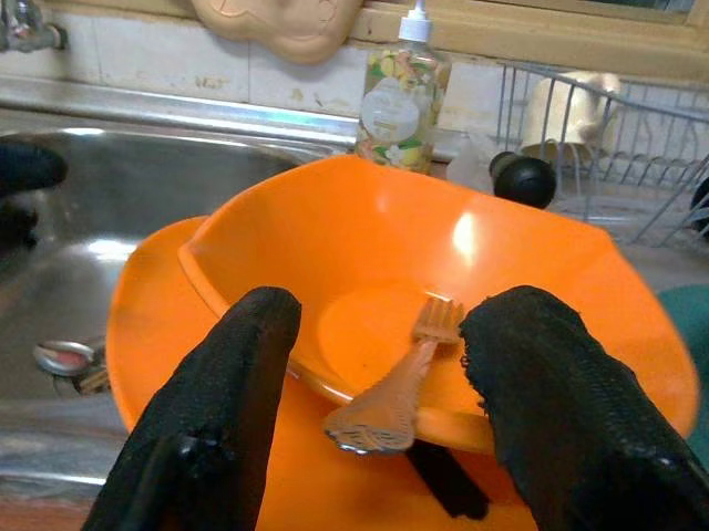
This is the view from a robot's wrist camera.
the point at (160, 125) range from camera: 53.5 centimetres
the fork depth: 13.2 centimetres
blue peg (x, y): not visible
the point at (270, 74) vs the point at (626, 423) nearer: the point at (626, 423)
